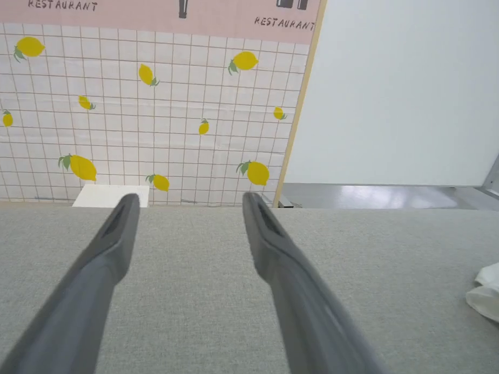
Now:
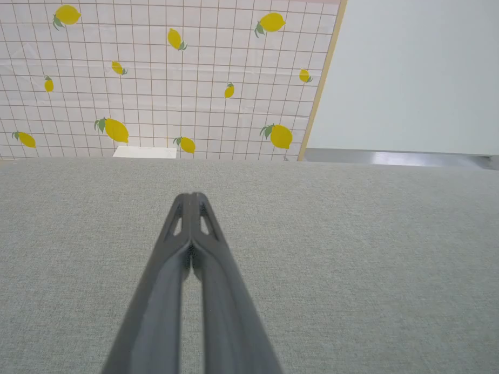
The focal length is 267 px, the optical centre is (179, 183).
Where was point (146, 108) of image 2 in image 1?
[115, 144]
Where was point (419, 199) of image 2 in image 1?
[422, 255]
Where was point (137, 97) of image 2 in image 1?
[106, 133]
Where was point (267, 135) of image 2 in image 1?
[243, 171]
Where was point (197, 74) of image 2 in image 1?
[170, 110]
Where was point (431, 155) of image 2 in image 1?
[402, 187]
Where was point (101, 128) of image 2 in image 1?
[66, 166]
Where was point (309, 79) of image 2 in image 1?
[283, 116]
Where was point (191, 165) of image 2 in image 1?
[164, 219]
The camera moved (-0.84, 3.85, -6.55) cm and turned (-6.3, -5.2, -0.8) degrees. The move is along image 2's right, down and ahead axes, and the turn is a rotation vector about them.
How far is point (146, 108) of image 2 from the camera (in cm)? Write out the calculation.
Match in image 1: (115, 144)
Lens distortion: small
Corrected for the turn = (115, 144) rotated by (6.3, 5.2, 0.8) degrees = (140, 114)
Disparity in x = 140 - 146 = -6 px, too small to triangulate
Estimated depth ~ 91.5 cm
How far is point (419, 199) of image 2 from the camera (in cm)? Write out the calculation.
Match in image 1: (422, 255)
Lens distortion: too large to triangulate
Estimated depth ~ 36.6 cm
